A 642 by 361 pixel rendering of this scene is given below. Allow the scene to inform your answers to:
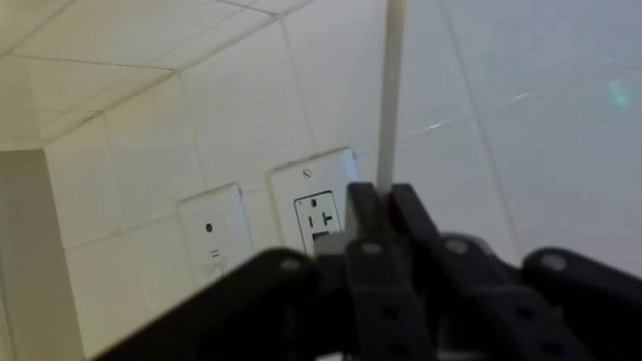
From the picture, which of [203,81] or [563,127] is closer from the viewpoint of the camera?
[563,127]

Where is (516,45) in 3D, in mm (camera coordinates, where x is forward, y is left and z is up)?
(327, -106, 74)

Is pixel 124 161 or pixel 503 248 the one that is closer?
pixel 503 248

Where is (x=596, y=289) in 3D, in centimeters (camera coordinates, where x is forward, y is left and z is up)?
(11.6, -5.2, -2.0)

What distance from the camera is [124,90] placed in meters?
0.492

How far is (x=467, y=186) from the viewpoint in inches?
13.69

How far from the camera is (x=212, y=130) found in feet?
1.513

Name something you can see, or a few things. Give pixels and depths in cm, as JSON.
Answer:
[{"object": "stirrer", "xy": [395, 11], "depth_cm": 16.8}]

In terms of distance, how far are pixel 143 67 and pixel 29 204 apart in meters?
0.291

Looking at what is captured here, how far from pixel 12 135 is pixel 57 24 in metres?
0.254

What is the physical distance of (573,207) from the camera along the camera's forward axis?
1.038 ft

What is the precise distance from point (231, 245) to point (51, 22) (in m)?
0.207

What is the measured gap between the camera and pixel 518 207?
0.332m

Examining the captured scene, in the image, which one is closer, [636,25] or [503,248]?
[636,25]

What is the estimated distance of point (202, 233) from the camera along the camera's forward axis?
18.39 inches

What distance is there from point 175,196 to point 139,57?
0.406 feet

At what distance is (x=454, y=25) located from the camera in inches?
13.58

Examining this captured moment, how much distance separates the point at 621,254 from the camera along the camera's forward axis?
305 millimetres
